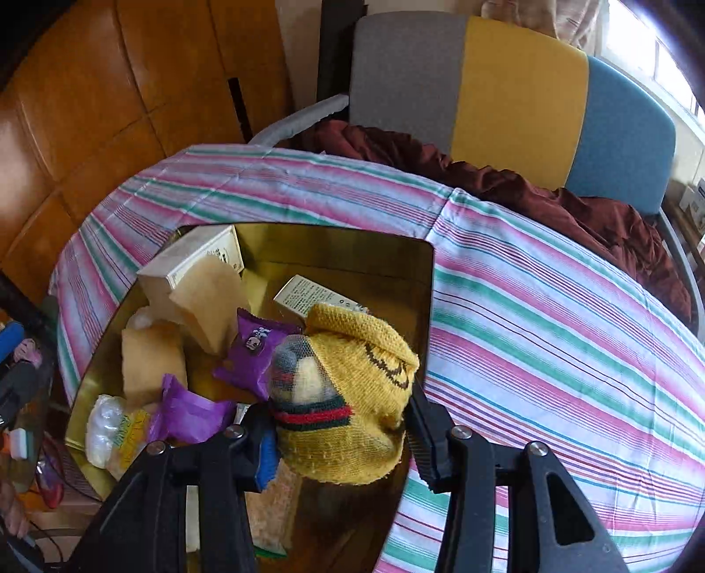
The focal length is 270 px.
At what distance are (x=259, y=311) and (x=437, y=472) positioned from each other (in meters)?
0.210

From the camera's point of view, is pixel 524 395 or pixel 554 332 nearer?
pixel 524 395

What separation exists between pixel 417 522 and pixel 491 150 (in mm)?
871

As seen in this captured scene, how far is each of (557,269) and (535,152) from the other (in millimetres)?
584

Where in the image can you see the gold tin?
[425, 307]

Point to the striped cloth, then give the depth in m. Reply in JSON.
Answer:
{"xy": [551, 308], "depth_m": 0.216}

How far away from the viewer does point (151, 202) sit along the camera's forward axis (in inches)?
16.90

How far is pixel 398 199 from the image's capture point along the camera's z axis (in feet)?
1.039

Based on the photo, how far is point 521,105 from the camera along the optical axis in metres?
0.471

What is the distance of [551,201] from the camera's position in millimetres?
283

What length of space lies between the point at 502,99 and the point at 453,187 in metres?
0.518

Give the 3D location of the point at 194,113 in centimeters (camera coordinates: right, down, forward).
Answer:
(-57.4, -73.2, 70.1)

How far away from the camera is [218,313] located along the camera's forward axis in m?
0.188

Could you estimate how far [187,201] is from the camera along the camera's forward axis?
390 mm

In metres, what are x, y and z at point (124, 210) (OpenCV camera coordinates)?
(-0.525, -0.228, 0.445)

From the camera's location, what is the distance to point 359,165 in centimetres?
37.5

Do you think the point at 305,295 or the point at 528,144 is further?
the point at 528,144

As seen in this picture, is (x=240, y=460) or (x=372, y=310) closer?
(x=240, y=460)

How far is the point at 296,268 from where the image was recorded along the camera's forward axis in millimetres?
264
